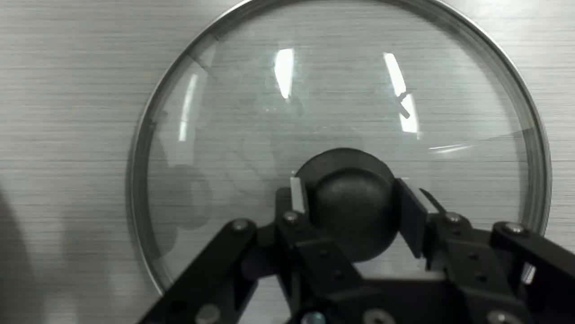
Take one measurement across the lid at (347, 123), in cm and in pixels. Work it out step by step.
Actual size ≈ 24.5 cm
Endpoints: (132, 157), (529, 95)
Size in the image = √((529 − 132)² + (157 − 95)²) = 402 px
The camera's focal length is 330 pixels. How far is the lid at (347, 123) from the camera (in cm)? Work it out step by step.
Depth = focal length × actual size / size in the image = 330 × 24.5 / 402 = 20.1 cm
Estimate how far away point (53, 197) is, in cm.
21.4
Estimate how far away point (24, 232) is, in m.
0.216
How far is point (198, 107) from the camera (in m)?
0.205
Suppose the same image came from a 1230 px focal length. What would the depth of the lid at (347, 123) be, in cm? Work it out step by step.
Depth = focal length × actual size / size in the image = 1230 × 24.5 / 402 = 75.0 cm
